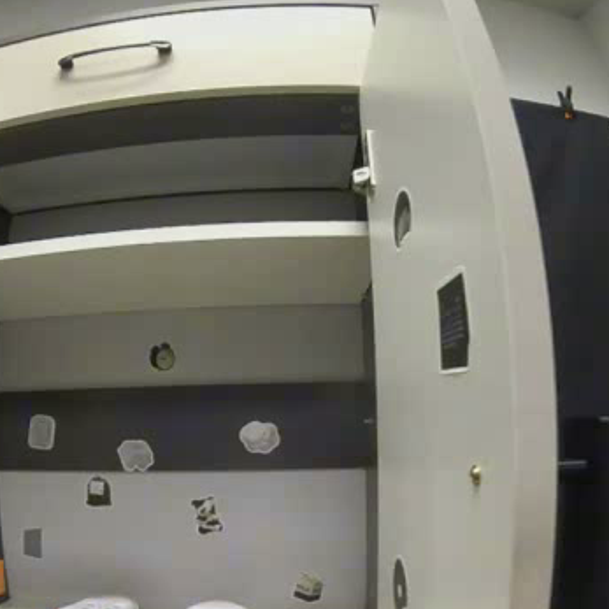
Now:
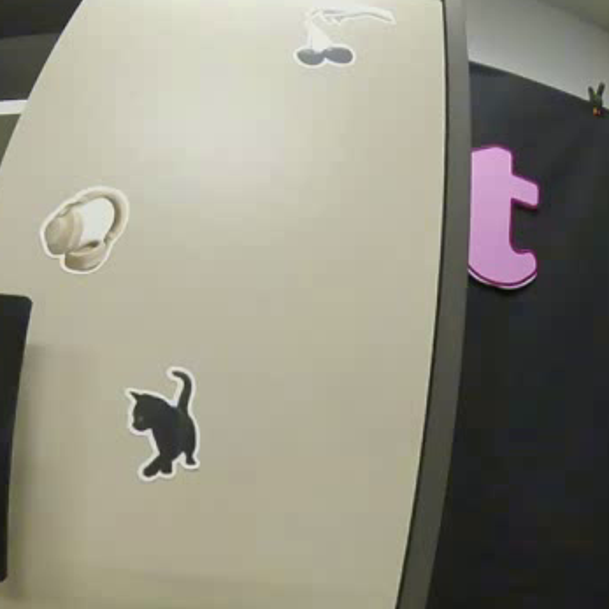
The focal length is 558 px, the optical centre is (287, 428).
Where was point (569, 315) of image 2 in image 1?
[576, 321]
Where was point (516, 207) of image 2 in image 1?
hidden
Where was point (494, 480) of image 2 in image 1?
hidden
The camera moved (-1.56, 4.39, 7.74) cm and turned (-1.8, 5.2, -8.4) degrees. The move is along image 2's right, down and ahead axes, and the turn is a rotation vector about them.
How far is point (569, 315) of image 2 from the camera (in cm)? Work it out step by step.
Same point in image 1: (576, 321)
Lens distortion: too large to triangulate
Estimated depth ~ 80.3 cm
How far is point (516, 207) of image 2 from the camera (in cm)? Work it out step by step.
Same point in image 1: hidden, so can't triangulate
Estimated depth ~ 80.1 cm
